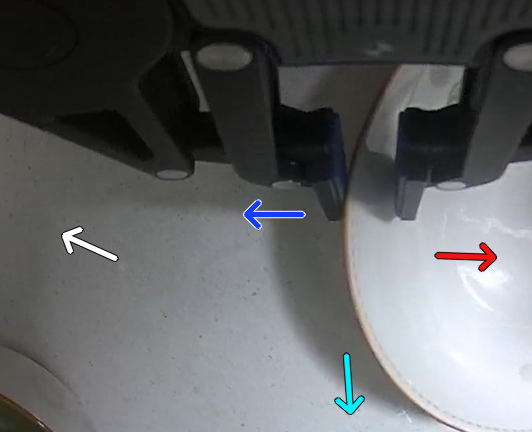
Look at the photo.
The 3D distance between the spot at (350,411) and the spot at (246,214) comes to 9.8 centimeters.
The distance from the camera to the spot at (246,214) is 19.0 centimeters.
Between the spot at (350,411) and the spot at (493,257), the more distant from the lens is the spot at (350,411).
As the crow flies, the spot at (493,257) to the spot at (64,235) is 16.0 centimeters.
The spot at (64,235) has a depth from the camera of 18.8 centimeters.
